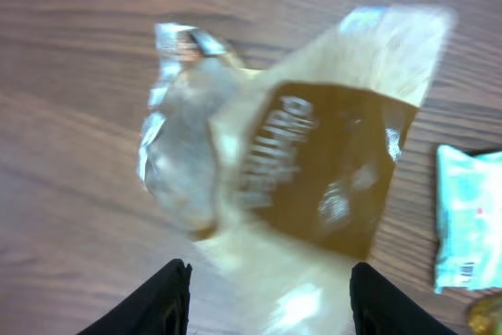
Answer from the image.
> How far must the jaws travel forward to reach the level of the green wipes packet at column 495, row 185? Use cm. Number only.
12.6
> How far sideways must you move the gripper to be aligned with the green wipes packet at column 495, row 185? Use cm.
16.0 right
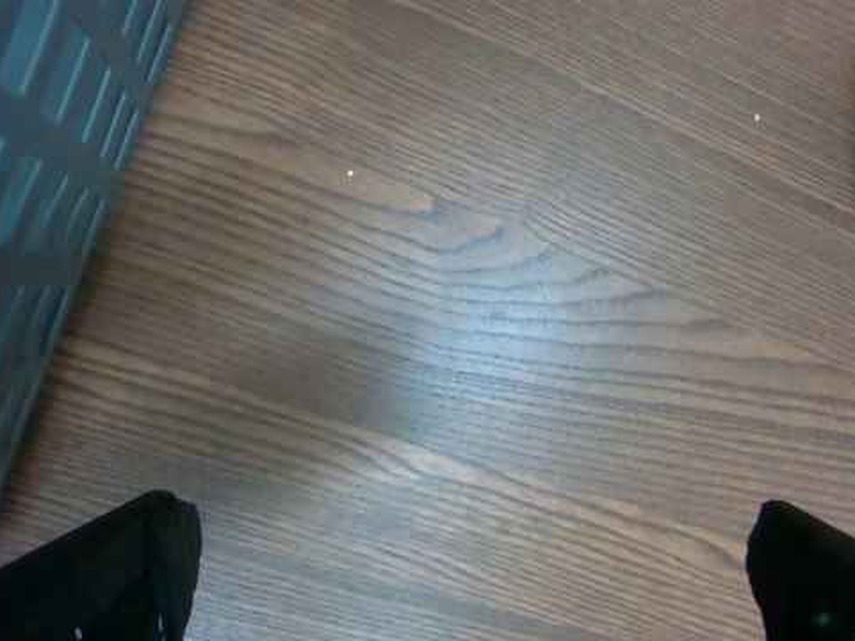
> How far must the jaws travel forward to reach the level of the grey basket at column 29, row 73? Use cm. Number only.
7.8
> How far sideways must you move the gripper to be aligned with the grey basket? Use cm.
10.4 left
